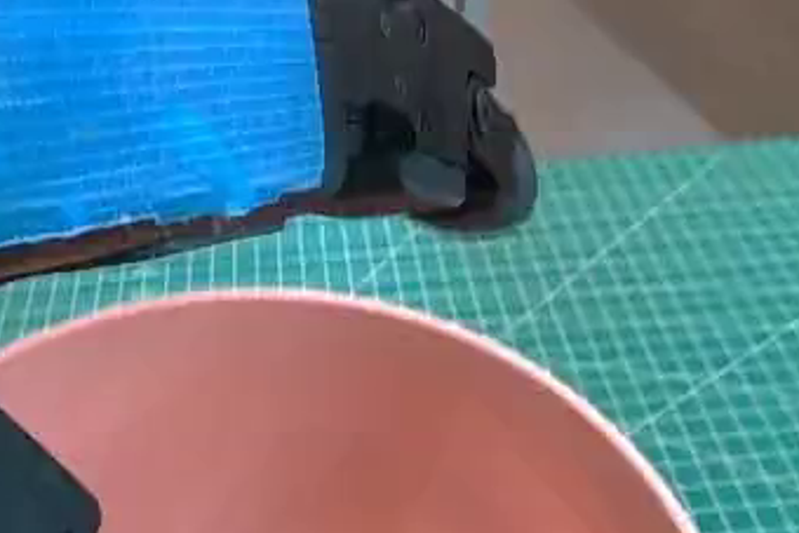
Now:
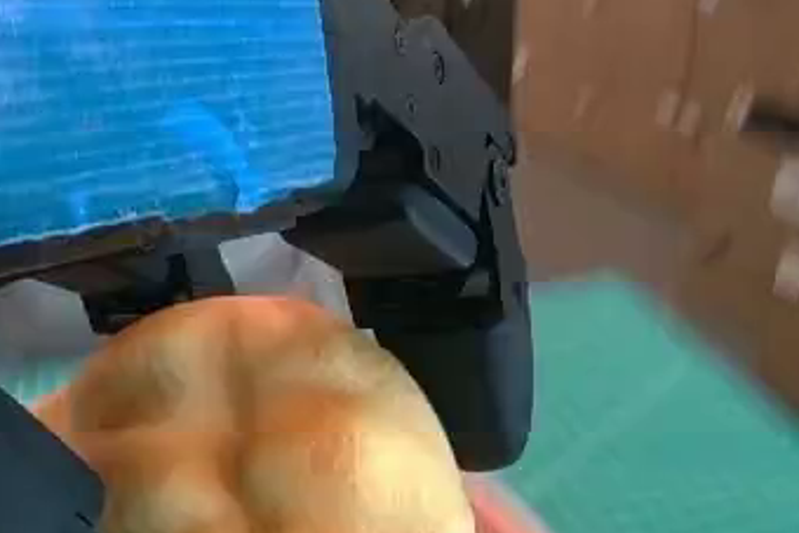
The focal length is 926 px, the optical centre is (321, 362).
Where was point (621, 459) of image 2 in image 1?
[793, 381]
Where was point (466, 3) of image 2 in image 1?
out of view
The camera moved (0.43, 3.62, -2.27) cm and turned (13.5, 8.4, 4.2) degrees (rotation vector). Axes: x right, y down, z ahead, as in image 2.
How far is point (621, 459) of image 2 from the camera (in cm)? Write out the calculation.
Match in image 1: (793, 381)
Lens distortion: small
Without the rotation = (793, 381) rotated by (-13.5, -8.4, -4.2) degrees = (651, 567)
Shift in y = 567 - 459 = 108 px
Pixels from centre = 567 - 362 = 205 px
Depth = (focal length * move down - pixels from centre * move ahead) / shift = (926 * 3.62 - 205 * (-2.27)) / 108 = (3352.12 - (-465.35)) / 108 = 3817.47 / 108 = 35.3 cm
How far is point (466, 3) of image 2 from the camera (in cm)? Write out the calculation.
Match in image 1: out of view, so can't triangulate
Depth ~ 240.2 cm
